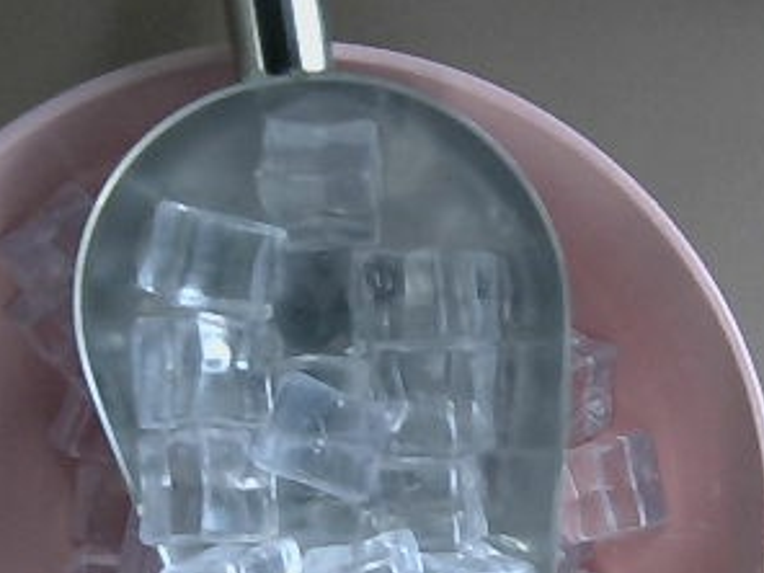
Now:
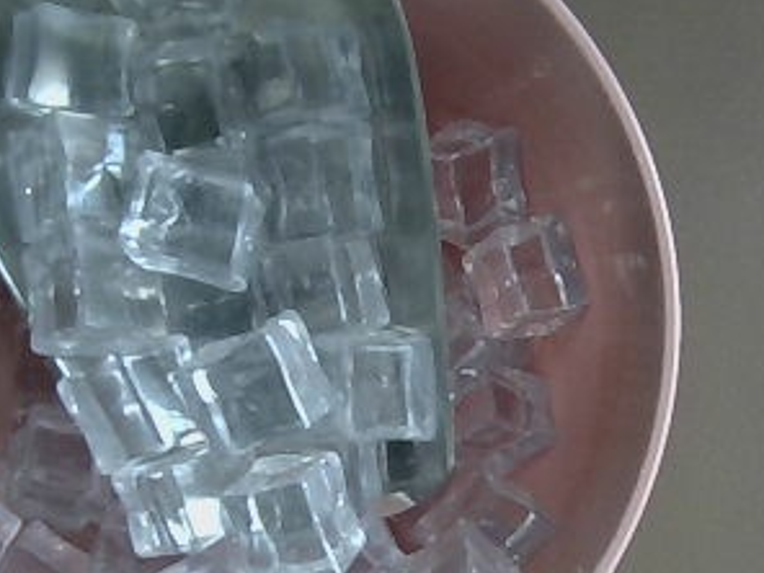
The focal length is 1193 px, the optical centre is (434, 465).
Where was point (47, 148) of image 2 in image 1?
[181, 343]
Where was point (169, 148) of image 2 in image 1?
[298, 350]
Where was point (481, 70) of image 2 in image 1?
[591, 289]
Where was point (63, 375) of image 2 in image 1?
[165, 566]
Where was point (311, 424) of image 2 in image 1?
out of view
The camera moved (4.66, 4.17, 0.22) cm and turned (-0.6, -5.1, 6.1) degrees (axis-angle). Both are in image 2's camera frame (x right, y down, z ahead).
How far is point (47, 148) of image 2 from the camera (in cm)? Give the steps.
In image 1: (181, 343)
Lens distortion: small
Corrected for the turn = (181, 343) rotated by (0.6, 5.1, -6.1) degrees = (278, 354)
Parallax in x = 278 - 47 = 231 px
Pixels from centre = 278 - 434 = -156 px
Depth = (focal length · move right - pixels from centre · move ahead) / parallax = (1193 · 4.66 - (-156) · 0.22) / 231 = (5559.38 - (-34.32)) / 231 = 5593.7 / 231 = 24.2 cm
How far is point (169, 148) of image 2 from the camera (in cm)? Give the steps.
In image 1: (298, 350)
Lens distortion: small
Corrected for the turn = (298, 350) rotated by (0.6, 5.1, -6.1) degrees = (392, 348)
Parallax in x = 392 - 169 = 223 px
Pixels from centre = 392 - 434 = -42 px
Depth = (focal length · move right - pixels from centre · move ahead) / parallax = (1193 · 4.66 - (-42) · 0.22) / 223 = (5559.38 - (-9.24)) / 223 = 5568.62 / 223 = 25.0 cm
